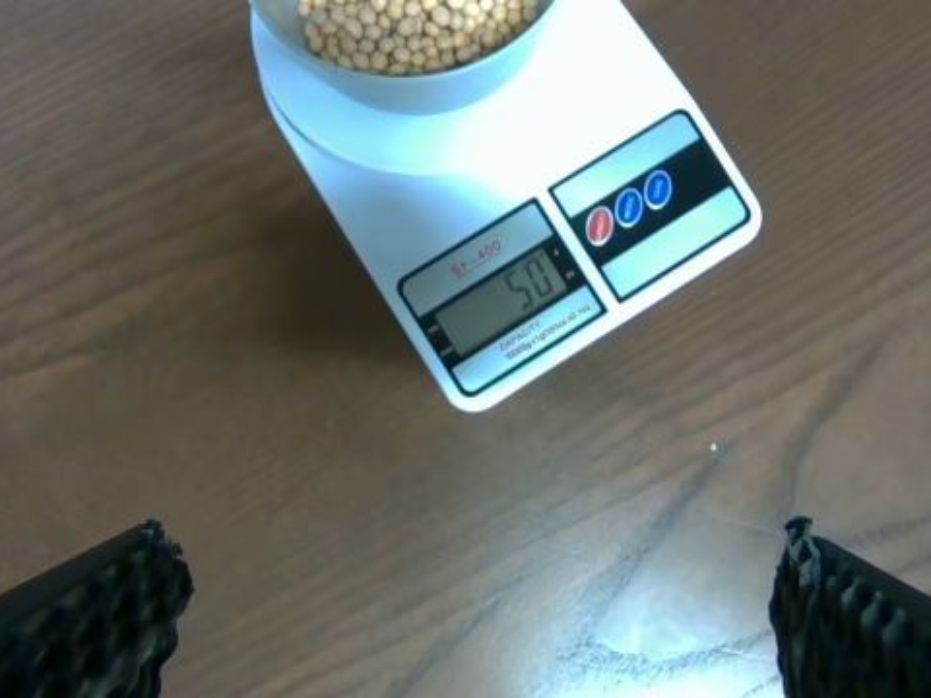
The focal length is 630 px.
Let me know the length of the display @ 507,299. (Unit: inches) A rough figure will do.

2 in

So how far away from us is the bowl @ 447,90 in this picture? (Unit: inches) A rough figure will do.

8 in

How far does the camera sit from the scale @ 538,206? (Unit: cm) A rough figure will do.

26 cm

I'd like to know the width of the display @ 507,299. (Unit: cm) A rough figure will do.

2 cm

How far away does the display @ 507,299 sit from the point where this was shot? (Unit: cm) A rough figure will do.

25 cm

